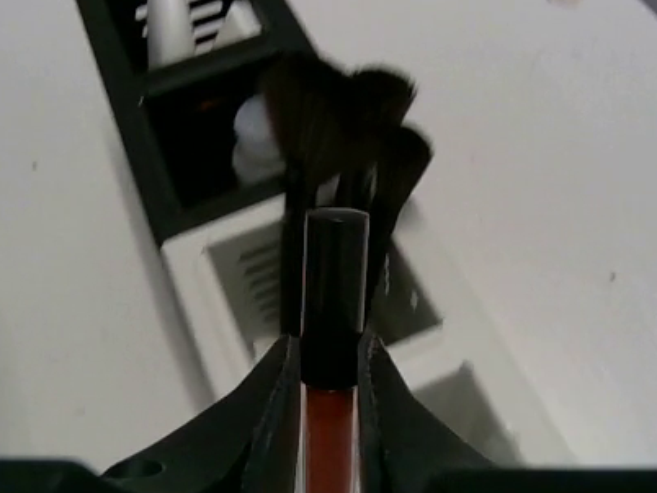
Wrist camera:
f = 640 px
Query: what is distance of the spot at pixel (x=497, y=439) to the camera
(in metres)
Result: It's roughly 0.227 metres from the lens.
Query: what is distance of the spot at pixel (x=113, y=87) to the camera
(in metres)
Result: It's roughly 0.328 metres from the lens.
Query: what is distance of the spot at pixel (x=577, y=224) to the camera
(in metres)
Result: It's roughly 0.411 metres from the lens.
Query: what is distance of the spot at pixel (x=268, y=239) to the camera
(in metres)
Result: It's roughly 0.284 metres from the lens.
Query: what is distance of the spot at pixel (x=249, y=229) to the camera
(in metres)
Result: It's roughly 0.274 metres from the lens.
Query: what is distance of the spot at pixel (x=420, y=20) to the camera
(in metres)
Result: It's roughly 0.528 metres from the lens.
